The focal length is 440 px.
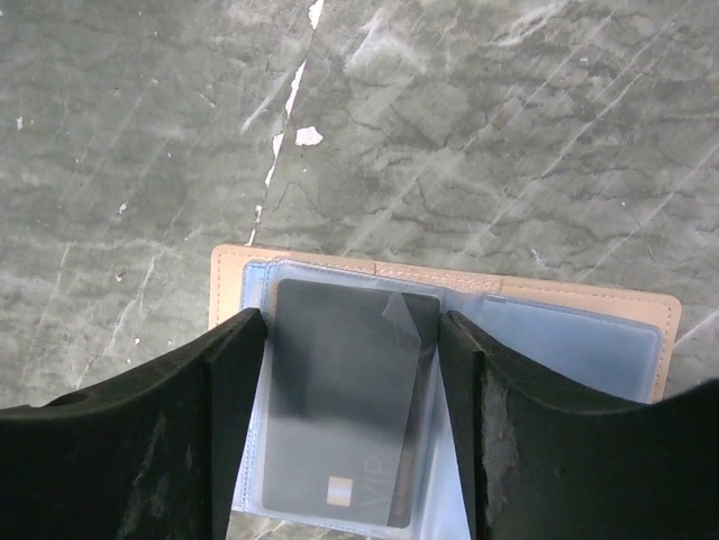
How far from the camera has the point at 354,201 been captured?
0.490 ft

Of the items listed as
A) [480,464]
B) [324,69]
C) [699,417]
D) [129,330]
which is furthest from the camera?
[129,330]

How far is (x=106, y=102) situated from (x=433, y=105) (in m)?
0.11

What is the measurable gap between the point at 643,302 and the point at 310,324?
4.34 inches

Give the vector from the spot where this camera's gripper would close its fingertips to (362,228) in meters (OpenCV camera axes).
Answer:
(0.001, -0.030, 0.001)

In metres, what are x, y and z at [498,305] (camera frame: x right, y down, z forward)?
(0.044, 0.013, 0.149)

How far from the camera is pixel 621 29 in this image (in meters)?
0.13

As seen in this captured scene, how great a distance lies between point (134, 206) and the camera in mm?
158

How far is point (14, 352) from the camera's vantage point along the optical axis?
176 mm

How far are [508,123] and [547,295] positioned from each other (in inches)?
2.28

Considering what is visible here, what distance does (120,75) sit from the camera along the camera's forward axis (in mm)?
149

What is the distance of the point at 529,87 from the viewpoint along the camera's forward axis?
13.6 centimetres

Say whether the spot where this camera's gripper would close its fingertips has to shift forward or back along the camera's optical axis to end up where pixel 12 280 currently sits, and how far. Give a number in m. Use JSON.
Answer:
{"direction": "forward", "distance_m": 0.020}

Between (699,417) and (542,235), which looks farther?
(542,235)

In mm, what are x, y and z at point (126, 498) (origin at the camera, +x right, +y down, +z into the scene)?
(-36, 35, 66)

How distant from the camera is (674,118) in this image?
134mm

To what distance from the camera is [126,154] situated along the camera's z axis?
0.15 m

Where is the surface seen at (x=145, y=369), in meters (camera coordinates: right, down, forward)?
(-0.047, 0.022, 0.093)

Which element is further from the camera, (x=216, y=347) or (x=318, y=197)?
(x=318, y=197)

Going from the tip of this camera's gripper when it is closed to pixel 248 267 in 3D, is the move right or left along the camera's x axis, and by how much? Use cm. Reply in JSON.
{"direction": "left", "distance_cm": 3.9}

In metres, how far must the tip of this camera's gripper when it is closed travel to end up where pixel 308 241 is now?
0.03

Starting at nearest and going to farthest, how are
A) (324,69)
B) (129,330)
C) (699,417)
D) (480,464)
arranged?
(699,417) < (480,464) < (324,69) < (129,330)

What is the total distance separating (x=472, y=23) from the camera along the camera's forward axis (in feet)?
0.44

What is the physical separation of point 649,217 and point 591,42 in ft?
0.19

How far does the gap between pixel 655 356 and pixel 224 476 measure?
140mm

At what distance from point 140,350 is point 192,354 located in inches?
3.32
